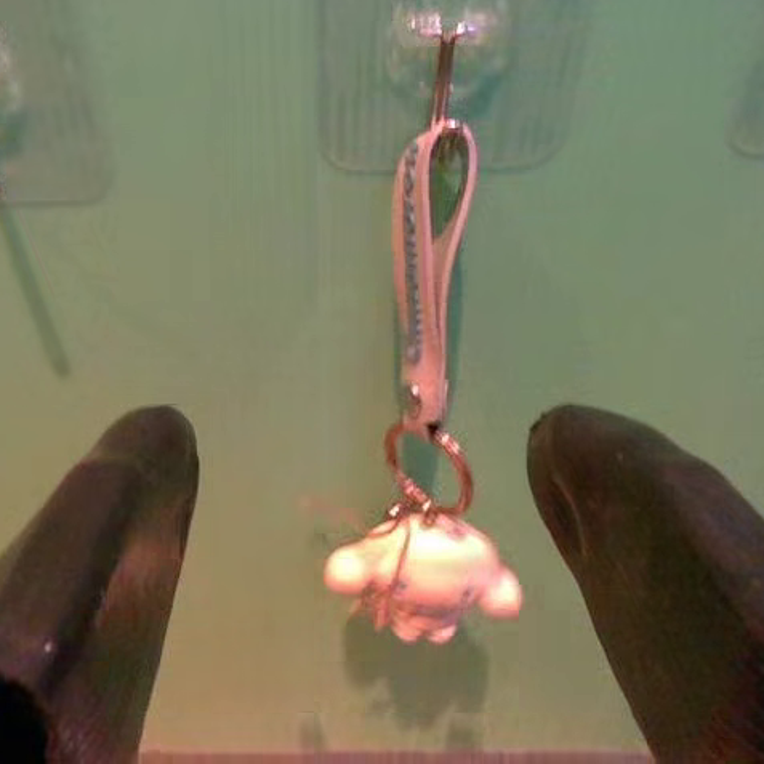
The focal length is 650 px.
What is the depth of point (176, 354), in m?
0.160
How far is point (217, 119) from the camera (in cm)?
12.8
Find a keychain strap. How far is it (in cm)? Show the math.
Position in the image: (422, 255)
Edges: (403, 426), (443, 118)
Apparent size = sqrt((443 - 403)^2 + (426 - 118)^2) = 311 px
Actual size: about 7.2 cm
Distance from the camera = focal length * actual size / apparent size = 650 * 7.2 / 311 = 15.0 cm
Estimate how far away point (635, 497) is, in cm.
7.5
